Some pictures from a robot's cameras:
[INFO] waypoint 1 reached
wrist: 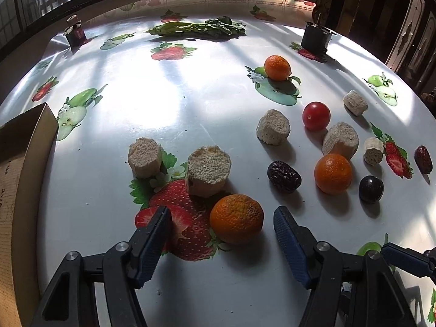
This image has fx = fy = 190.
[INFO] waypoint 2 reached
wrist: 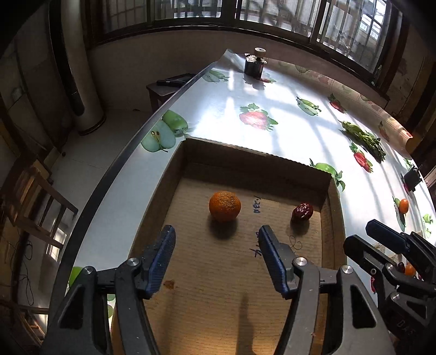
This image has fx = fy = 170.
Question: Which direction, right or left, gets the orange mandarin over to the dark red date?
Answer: right

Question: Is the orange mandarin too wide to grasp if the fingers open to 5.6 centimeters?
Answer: No.

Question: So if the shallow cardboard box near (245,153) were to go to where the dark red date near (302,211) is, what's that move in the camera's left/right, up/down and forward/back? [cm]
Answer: 6.4 right / 6.6 down / 2.1 back

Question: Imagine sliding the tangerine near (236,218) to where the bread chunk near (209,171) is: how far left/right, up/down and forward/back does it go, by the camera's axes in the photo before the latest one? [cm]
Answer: 1.6 left / 2.4 up / 2.0 forward

